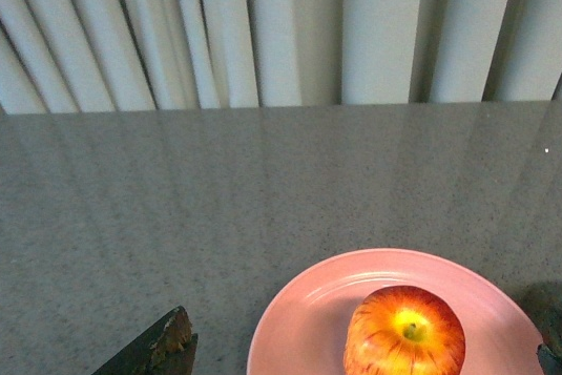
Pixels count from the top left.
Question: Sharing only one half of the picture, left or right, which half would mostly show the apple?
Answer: Right

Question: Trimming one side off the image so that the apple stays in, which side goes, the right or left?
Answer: Left

